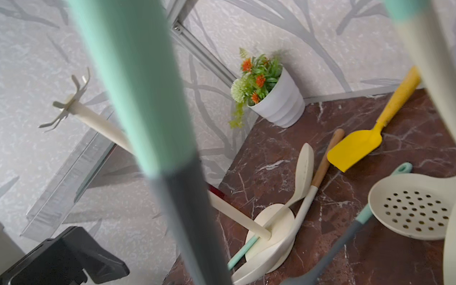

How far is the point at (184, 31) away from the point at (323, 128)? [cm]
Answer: It's about 52.0 centimetres.
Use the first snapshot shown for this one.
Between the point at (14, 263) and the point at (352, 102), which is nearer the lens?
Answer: The closer one is the point at (14, 263).
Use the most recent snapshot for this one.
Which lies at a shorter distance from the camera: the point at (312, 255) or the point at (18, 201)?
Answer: It looks like the point at (312, 255) is nearer.
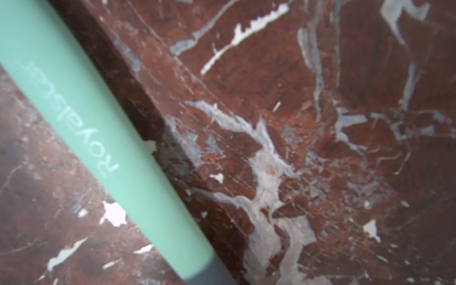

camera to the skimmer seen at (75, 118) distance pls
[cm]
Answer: 6.8 centimetres or so.
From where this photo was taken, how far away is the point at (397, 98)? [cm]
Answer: 8.1 centimetres from the camera.
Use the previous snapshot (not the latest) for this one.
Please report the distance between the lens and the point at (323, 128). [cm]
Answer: I'd say 54.1 centimetres.
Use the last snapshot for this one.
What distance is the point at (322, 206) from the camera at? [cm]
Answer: Roughly 8.6 centimetres.
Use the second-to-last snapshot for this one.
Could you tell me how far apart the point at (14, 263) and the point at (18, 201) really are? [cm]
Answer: Somewhere around 57.4 centimetres.
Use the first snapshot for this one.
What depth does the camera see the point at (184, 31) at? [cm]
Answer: 79.9 centimetres or so.
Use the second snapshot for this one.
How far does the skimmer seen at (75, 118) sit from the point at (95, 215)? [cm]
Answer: It's about 3.7 centimetres.
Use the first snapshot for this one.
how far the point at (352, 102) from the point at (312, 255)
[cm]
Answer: That's roughly 31.2 centimetres.
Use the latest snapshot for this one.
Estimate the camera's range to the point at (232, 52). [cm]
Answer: The depth is 8.0 centimetres.
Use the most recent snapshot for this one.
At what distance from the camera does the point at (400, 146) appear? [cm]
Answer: 8.3 centimetres from the camera.
